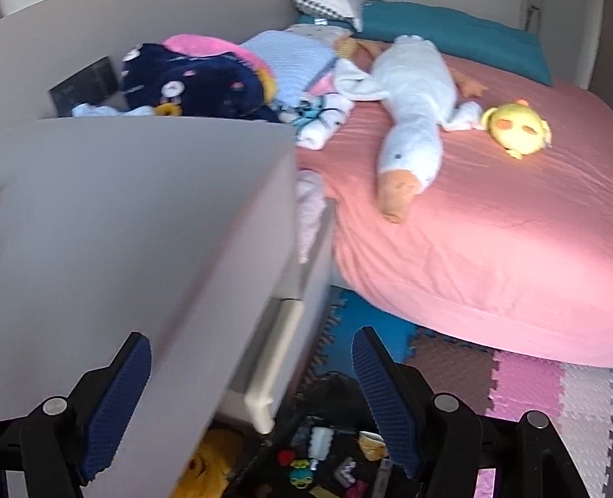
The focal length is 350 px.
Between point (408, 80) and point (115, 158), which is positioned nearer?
point (115, 158)

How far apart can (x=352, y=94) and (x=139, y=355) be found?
3.077 feet

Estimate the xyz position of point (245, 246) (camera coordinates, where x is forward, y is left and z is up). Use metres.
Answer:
(0.292, 0.053, 0.002)

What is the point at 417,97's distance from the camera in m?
0.824

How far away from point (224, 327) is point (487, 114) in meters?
1.013

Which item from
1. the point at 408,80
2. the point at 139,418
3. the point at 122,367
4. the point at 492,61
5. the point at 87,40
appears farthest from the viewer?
the point at 492,61

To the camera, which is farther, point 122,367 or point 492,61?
point 492,61

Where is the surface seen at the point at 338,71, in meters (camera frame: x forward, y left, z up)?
(0.920, -0.109, 0.521)

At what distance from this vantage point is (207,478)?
65.6cm

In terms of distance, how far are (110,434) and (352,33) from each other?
1.750 metres

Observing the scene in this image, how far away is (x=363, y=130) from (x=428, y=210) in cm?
29.0

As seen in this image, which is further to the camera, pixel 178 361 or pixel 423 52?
pixel 423 52

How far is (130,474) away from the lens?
179 millimetres

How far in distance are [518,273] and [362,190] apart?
1.432ft

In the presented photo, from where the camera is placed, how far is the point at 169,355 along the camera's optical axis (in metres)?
0.203

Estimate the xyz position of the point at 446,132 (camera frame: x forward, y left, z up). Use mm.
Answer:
(890, -410, 327)

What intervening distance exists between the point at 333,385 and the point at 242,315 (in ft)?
1.491

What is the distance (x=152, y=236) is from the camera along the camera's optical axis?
250 millimetres

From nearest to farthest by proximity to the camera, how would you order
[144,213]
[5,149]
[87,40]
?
[144,213]
[5,149]
[87,40]

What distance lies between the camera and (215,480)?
2.188ft

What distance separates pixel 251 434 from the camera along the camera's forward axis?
0.783 m

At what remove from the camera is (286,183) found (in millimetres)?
367

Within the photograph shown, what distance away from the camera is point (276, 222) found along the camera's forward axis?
36.8 centimetres
